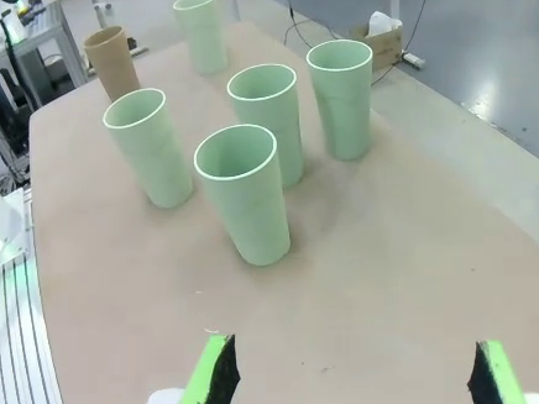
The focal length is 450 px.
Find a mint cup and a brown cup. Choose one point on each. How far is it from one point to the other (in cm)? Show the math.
Mint cup: at (235, 162), depth ≈ 50.5 cm
Brown cup: at (106, 48), depth ≈ 73.0 cm
Offset across the image ≈ 39.5 cm
Depth offset = 73.0 - 50.5 = 22.5 cm
Distance = sqrt(offset across the image^2 + depth offset^2) = sqrt(39.5^2 + 22.5^2) = 45.5 cm
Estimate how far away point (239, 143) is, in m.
0.491
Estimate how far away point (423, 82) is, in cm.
245.9
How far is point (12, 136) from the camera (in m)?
2.218
